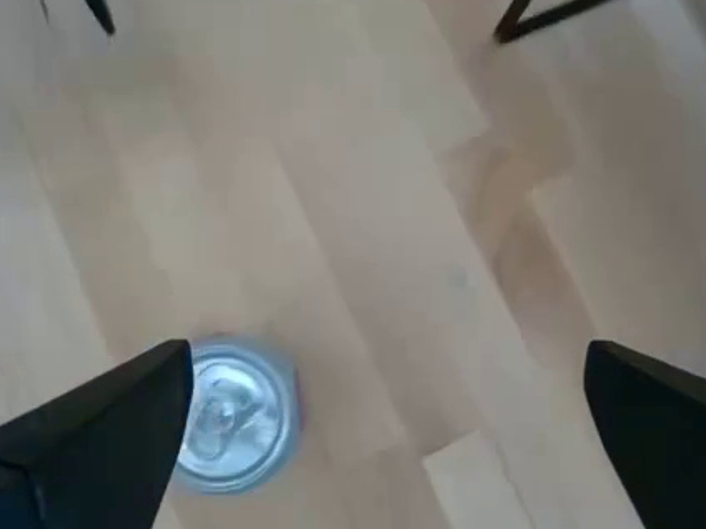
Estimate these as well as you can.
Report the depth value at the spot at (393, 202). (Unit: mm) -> about 353mm
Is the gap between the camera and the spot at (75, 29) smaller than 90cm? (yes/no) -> yes
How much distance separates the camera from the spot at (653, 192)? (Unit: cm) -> about 37cm
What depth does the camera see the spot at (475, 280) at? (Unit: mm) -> about 346mm
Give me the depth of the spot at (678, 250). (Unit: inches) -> about 14in
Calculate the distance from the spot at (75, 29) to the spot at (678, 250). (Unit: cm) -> about 43cm
